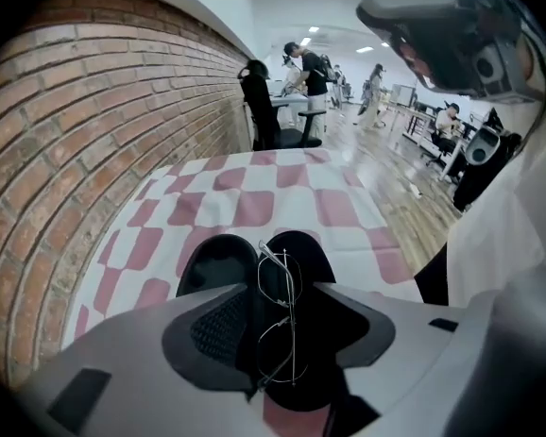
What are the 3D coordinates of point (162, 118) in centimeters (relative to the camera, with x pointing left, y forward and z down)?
(43.1, 39.9, -38.0)

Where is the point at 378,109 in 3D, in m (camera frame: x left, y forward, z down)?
(-2.662, 2.545, -2.762)

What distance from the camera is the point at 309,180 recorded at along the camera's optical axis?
26.7 centimetres

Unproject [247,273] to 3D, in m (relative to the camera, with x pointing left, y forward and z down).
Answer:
(0.027, 0.146, 0.059)

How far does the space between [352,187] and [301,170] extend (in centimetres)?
11.1

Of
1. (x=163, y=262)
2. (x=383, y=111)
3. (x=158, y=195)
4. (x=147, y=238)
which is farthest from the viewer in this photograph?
(x=383, y=111)

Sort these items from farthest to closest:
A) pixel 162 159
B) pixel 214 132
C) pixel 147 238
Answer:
pixel 214 132 > pixel 162 159 > pixel 147 238

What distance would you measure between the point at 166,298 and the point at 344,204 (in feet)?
0.96

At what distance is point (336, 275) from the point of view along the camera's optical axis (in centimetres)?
15.2

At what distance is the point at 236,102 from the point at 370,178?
1.74m

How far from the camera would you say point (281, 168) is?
304mm

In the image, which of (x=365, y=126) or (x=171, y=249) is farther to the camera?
(x=365, y=126)

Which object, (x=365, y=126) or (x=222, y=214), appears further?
(x=365, y=126)

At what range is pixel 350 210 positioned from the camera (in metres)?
0.21

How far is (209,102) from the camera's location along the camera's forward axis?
28.40 inches

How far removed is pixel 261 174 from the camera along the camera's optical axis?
297 mm

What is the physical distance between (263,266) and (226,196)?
16.3 cm

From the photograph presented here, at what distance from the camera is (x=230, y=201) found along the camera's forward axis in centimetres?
24.9

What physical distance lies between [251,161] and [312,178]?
0.527ft

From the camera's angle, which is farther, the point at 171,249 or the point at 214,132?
the point at 214,132

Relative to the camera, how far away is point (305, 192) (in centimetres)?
24.8

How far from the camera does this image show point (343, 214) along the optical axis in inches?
8.15

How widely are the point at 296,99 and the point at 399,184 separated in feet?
5.21
